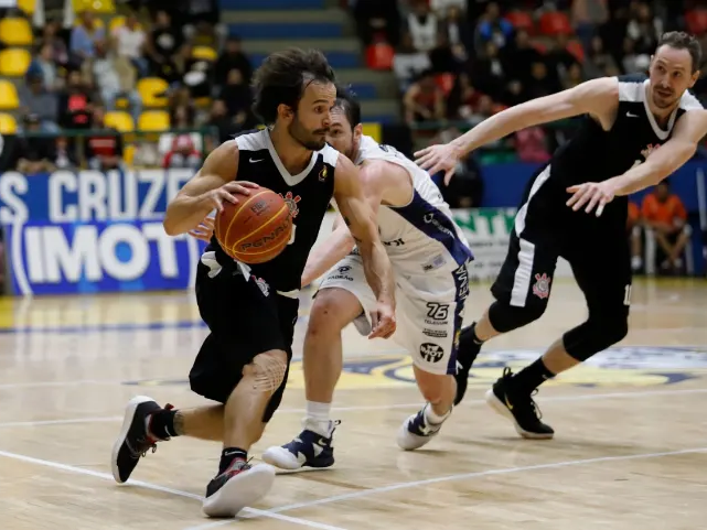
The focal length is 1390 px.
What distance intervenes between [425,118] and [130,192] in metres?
5.35

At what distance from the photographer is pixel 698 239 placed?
821 inches

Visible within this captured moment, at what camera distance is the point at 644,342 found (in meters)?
11.4

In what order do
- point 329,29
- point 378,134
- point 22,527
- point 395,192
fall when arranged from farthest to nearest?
point 329,29
point 378,134
point 395,192
point 22,527

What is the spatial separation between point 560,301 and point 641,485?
34.8 ft

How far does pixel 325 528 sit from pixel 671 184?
16.9 m

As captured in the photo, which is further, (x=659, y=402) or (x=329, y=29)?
(x=329, y=29)

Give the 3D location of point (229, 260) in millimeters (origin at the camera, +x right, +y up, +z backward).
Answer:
(-486, 17, -5462)

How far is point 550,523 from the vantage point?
4.78 m

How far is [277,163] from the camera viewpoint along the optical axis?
18.0 feet

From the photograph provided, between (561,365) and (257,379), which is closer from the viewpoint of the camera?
(257,379)

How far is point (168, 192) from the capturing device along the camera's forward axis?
61.3ft

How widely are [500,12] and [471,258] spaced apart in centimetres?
1883

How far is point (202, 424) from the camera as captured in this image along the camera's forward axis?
5510 millimetres

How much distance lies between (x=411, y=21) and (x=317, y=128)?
18.8 meters

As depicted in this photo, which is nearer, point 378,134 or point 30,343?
point 30,343

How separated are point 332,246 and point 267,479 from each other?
1.66 m

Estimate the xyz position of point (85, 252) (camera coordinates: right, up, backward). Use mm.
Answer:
(-3457, 157, -17923)

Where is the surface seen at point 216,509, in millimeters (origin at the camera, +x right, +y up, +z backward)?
(-483, -865, -4903)

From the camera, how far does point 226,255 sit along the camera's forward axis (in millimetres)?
5442

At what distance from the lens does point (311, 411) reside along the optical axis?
6.10m

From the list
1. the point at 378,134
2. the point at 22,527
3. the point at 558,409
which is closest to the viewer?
the point at 22,527

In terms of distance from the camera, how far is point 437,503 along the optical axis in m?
5.20
